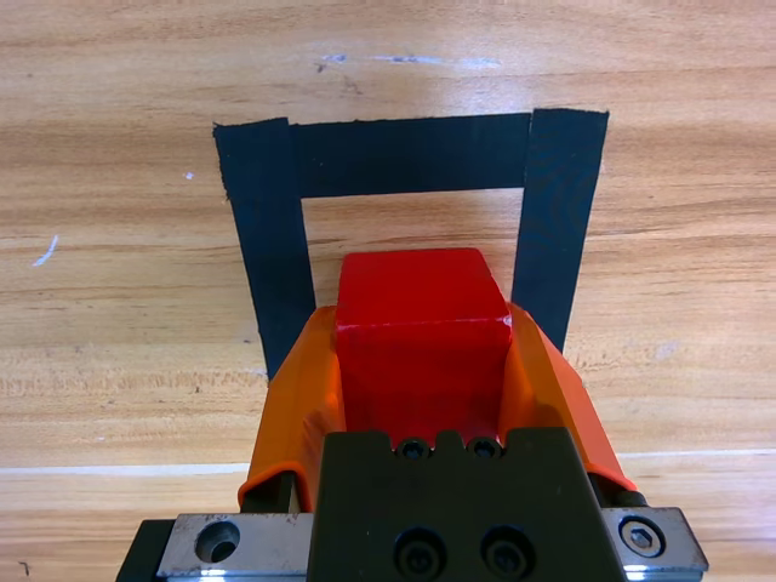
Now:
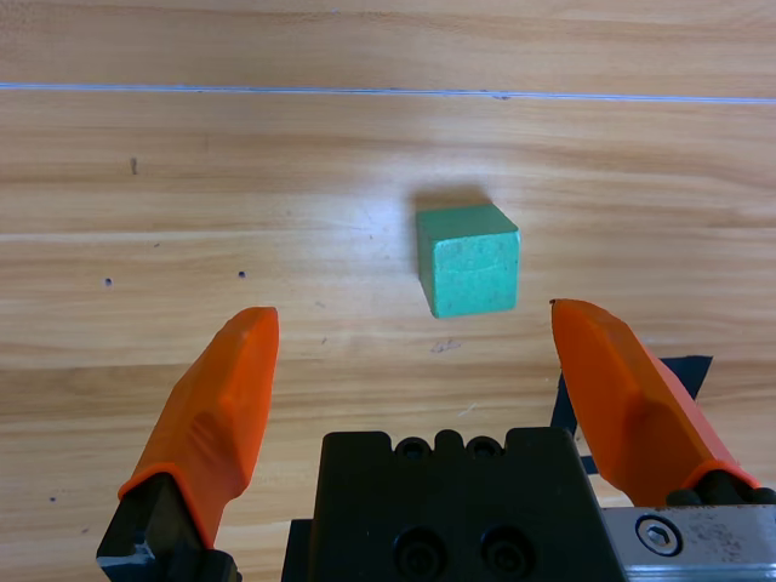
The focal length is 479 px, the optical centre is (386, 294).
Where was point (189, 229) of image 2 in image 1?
out of view
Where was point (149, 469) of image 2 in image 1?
on the gripper
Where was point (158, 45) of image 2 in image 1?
out of view
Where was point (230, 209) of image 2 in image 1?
out of view
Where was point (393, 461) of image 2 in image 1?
on the gripper
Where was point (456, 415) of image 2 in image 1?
[29, 264]
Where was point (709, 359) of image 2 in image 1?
[602, 123]
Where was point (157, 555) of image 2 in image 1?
on the gripper
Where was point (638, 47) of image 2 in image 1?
out of view
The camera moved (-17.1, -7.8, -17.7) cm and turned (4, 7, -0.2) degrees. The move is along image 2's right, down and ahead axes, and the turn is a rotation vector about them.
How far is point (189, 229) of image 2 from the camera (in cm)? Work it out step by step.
Match in image 1: out of view, so can't triangulate
Estimated depth: about 23.5 cm
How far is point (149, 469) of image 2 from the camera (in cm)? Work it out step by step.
Match in image 1: it moves with the camera, so can't triangulate
Estimated depth: about 8.0 cm
